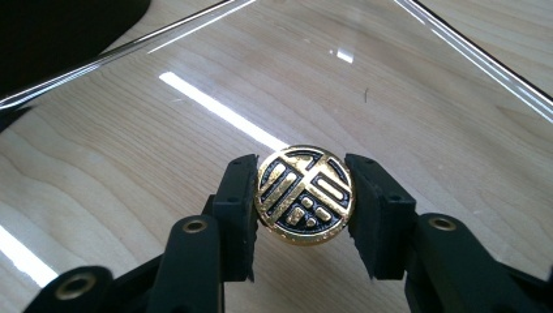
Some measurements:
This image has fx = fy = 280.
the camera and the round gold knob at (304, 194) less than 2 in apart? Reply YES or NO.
NO
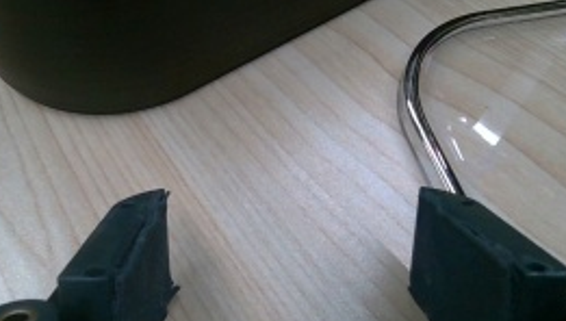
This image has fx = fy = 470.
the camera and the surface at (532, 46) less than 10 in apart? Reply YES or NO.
YES
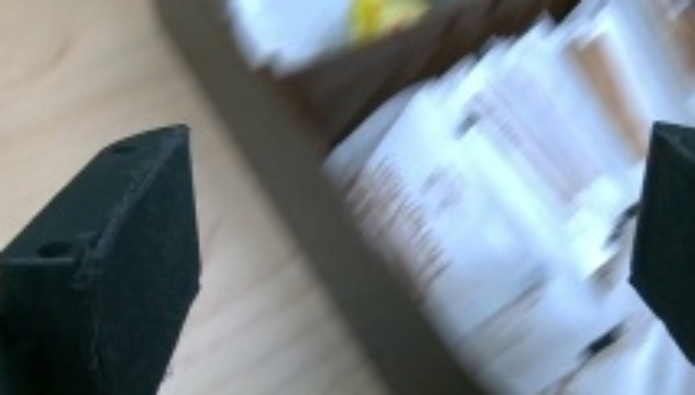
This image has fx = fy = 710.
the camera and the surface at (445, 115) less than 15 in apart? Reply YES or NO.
YES
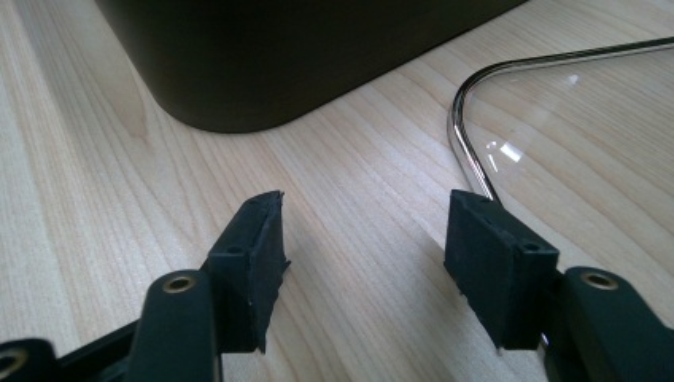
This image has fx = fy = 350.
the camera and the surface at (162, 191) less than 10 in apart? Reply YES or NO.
YES
